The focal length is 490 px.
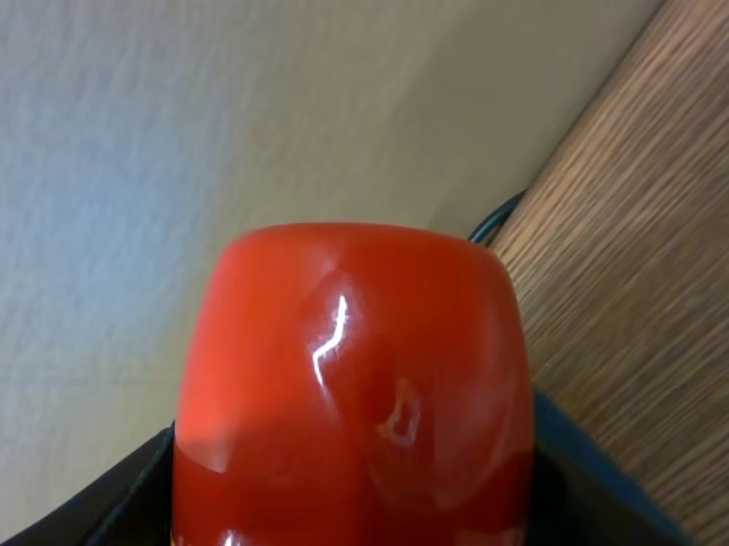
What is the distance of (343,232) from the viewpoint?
0.259 ft

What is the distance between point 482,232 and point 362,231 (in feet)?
0.44

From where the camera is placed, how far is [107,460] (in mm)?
199

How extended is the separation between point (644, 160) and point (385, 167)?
0.09m

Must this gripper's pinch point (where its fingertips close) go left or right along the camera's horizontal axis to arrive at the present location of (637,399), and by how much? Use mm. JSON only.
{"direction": "right", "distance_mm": 93}

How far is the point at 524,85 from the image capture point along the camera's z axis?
0.16 meters

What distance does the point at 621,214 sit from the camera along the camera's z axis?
0.580 ft

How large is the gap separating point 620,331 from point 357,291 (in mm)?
133

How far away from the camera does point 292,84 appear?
13.1 cm

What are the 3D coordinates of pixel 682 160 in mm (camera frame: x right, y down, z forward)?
(105, -37, 164)

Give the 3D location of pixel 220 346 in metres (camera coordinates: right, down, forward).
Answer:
(-0.022, 0.012, 0.076)

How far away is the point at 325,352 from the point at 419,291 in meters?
0.02

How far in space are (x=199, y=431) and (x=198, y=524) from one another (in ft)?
0.04

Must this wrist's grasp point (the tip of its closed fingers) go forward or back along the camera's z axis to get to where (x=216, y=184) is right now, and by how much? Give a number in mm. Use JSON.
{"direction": "forward", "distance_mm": 46}

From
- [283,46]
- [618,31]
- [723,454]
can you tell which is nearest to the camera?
[283,46]

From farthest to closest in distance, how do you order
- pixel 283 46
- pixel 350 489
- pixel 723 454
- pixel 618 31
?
pixel 618 31 → pixel 723 454 → pixel 283 46 → pixel 350 489

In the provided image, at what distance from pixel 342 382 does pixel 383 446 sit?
0.01 m

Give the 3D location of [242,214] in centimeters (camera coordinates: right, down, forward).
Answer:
(-3.8, -1.8, 15.0)

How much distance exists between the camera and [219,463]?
0.228 feet

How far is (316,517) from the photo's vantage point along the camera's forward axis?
0.218ft

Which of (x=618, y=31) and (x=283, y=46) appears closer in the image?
(x=283, y=46)

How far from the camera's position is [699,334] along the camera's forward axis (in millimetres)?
154

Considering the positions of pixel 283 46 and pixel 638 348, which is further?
pixel 638 348

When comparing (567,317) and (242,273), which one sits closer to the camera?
(242,273)

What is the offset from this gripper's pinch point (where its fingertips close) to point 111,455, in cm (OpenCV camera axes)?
(-10.1, 4.1, 10.4)

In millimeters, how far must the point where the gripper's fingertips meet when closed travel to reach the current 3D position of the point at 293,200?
85

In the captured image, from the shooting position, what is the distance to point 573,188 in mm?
192
